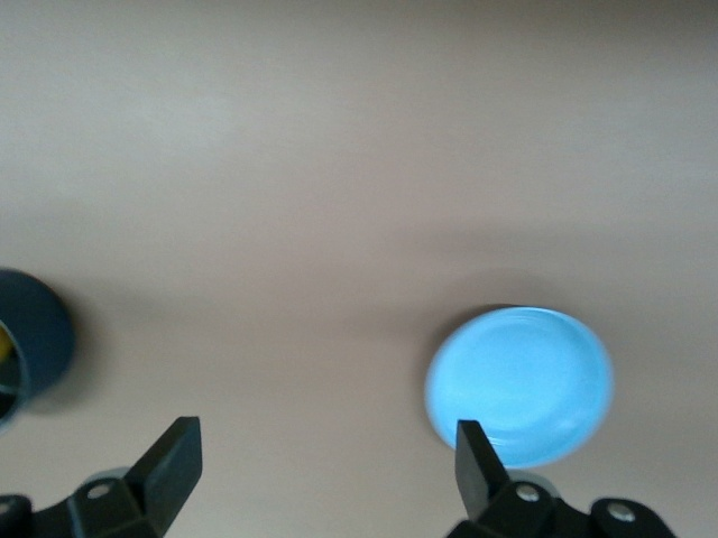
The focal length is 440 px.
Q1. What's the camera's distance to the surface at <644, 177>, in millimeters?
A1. 451 mm

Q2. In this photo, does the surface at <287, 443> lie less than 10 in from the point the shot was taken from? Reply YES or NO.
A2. NO

